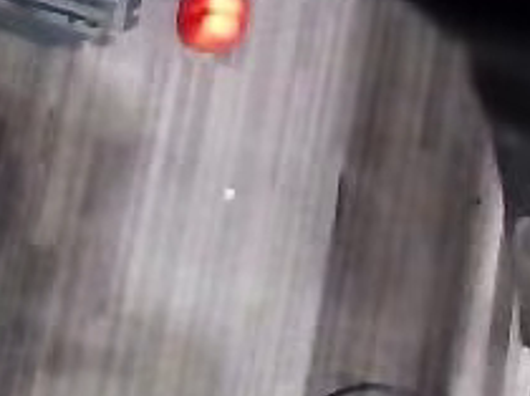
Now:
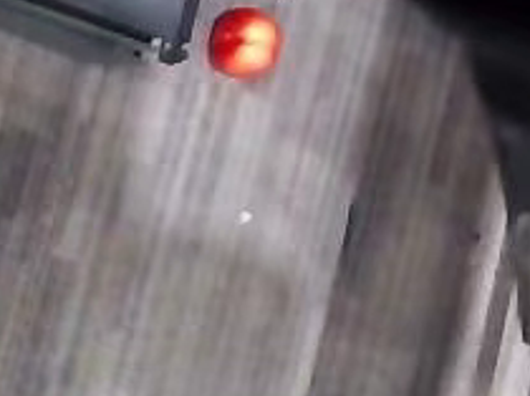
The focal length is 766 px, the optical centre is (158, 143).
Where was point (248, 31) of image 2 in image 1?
[214, 1]
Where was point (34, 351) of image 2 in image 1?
[17, 342]
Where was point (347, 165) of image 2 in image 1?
[333, 136]
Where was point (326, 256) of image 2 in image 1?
[319, 230]
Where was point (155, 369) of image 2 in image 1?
[146, 354]
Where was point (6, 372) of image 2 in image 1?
out of view
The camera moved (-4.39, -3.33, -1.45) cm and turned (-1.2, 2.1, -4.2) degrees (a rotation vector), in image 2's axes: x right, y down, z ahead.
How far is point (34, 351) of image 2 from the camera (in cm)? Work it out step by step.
Match in image 1: (17, 342)
Lens distortion: small
Corrected for the turn = (17, 342) rotated by (1.2, -2.1, 4.2) degrees = (-25, 315)
Shift in x = -25 - 34 = -59 px
Pixels from centre = -25 - 158 = -183 px
Depth = (focal length · move right - pixels from centre · move ahead) / shift = (766 · (-4.39) - (-183) · (-1.45)) / (-59) = (-3362.74 - 265.35) / (-59) = -3628.09 / (-59) = 61.5 cm
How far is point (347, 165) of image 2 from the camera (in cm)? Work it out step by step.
Match in image 1: (333, 136)
Lens distortion: small
Corrected for the turn = (333, 136) rotated by (1.2, -2.1, 4.2) degrees = (304, 132)
Shift in x = 304 - 347 = -43 px
Pixels from centre = 304 - 158 = 146 px
Depth = (focal length · move right - pixels from centre · move ahead) / shift = (766 · (-4.39) - 146 · (-1.45)) / (-43) = (-3362.74 - (-211.7)) / (-43) = -3151.04 / (-43) = 73.3 cm
